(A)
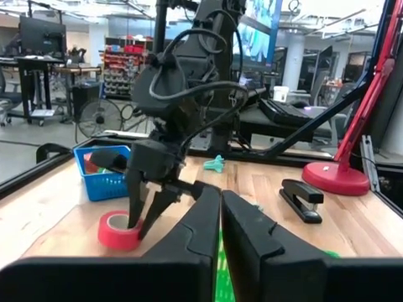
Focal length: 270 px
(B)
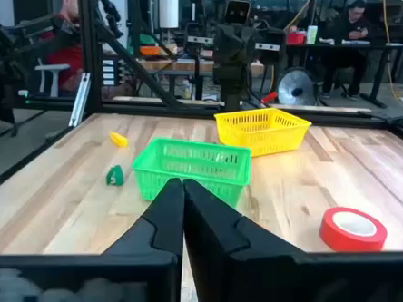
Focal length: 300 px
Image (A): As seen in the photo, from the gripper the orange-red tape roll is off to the left.
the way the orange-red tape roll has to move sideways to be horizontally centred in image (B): left.
